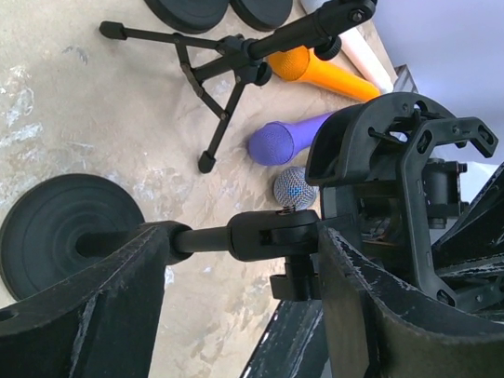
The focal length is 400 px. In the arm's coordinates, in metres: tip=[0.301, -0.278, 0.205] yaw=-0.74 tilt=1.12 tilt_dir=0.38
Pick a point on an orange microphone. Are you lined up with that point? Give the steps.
Orange microphone: pixel (297, 65)
Going straight down, the gripper lands at: (194, 231)
Offset right in the picture ≈ 0.240 m
Offset up in the picture ≈ 0.176 m
Picture right, in the arm's axes = (cos(yaw), sin(yaw)) = (cos(-0.74), sin(-0.74)) = (0.738, -0.674)
Picture up, in the arm's axes = (-sin(yaw), cos(yaw)) = (0.674, 0.738)
Move = offset right * picture right + offset up * picture up = 0.240 * (0.738, -0.674) + 0.176 * (0.674, 0.738) = (0.296, -0.032) m
Goal = tip + move = (0.301, -0.278) + (0.296, -0.032) = (0.597, -0.310) m
Distance to move = sqrt(0.296^2 + (-0.032)^2) = 0.298 m
Lined up (within 0.02 m)? 0.298 >= 0.02, so no
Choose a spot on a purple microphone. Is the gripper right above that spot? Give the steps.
Purple microphone: pixel (280, 140)
Going straight down, the gripper lands at: (194, 231)
Offset right in the picture ≈ 0.205 m
Offset up in the picture ≈ 0.083 m
Picture right, in the arm's axes = (cos(yaw), sin(yaw)) = (cos(-0.74), sin(-0.74)) = (0.738, -0.674)
Picture up, in the arm's axes = (-sin(yaw), cos(yaw)) = (0.674, 0.738)
Move = offset right * picture right + offset up * picture up = 0.205 * (0.738, -0.674) + 0.083 * (0.674, 0.738) = (0.207, -0.077) m
Goal = tip + move = (0.301, -0.278) + (0.207, -0.077) = (0.508, -0.355) m
Distance to move = sqrt(0.207^2 + (-0.077)^2) = 0.221 m
Lined up (within 0.02 m)? 0.221 >= 0.02, so no
